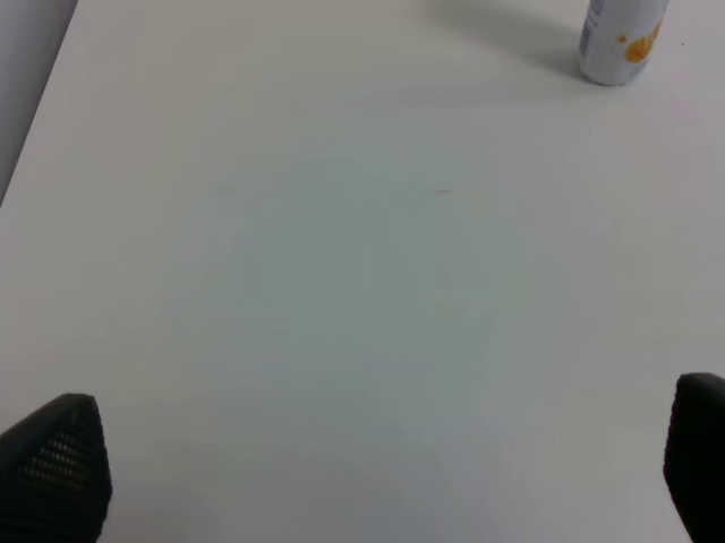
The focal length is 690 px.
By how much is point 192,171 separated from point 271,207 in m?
0.07

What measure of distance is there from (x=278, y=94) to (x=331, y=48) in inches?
2.44

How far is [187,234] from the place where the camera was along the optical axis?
44.2cm

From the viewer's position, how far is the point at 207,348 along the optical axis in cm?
39.7

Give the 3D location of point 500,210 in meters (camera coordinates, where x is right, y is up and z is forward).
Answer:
(0.085, 0.040, 0.441)

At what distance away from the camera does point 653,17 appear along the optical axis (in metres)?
0.44

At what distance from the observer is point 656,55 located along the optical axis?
51.2 cm

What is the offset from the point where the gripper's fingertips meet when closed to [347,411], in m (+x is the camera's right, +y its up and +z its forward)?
(-0.014, -0.047, 0.253)

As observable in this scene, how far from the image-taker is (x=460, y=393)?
37.5 cm

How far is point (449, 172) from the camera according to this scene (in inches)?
18.12

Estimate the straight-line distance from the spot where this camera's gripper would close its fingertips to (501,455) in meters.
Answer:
0.25

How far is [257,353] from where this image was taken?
394 millimetres

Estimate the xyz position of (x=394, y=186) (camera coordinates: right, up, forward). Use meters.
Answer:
(0.019, 0.058, 0.456)

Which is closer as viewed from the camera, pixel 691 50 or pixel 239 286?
pixel 239 286

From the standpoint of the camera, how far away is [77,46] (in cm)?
54.5

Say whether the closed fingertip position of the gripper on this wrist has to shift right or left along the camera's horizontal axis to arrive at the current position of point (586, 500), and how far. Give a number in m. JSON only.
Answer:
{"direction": "right", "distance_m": 0.104}

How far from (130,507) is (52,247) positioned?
180mm

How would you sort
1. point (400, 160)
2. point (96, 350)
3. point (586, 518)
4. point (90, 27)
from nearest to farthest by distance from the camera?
point (586, 518), point (96, 350), point (400, 160), point (90, 27)

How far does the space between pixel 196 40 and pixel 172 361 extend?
0.913 feet

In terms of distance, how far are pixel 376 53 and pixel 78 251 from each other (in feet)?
0.85

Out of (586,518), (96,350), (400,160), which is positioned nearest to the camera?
(586,518)

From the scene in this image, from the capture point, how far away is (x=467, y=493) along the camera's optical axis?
347mm

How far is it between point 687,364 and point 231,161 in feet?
1.02

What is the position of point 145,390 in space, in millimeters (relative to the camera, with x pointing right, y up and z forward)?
(-122, -65, 384)

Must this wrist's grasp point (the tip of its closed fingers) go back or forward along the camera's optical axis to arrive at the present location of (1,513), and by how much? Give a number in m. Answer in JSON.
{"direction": "back", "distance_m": 0.029}

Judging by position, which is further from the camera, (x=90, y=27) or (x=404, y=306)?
(x=90, y=27)

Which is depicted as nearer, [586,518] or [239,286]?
[586,518]
